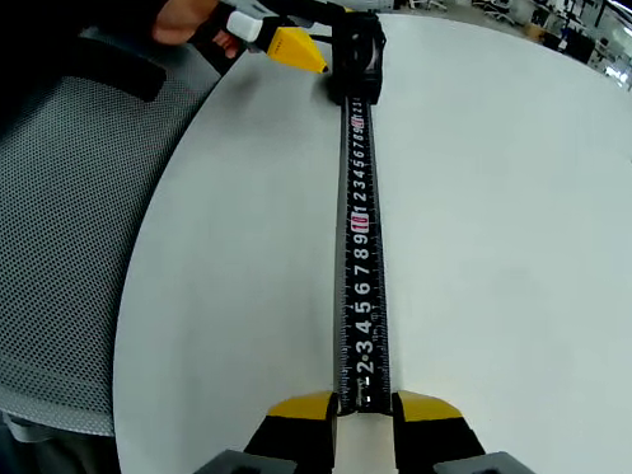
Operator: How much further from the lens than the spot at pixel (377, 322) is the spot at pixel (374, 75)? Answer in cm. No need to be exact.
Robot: ~8cm
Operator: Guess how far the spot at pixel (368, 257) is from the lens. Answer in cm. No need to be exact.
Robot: ~14cm
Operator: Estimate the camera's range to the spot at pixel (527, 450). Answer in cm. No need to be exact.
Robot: ~8cm
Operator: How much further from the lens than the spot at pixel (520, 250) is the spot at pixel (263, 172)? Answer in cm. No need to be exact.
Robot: ~6cm
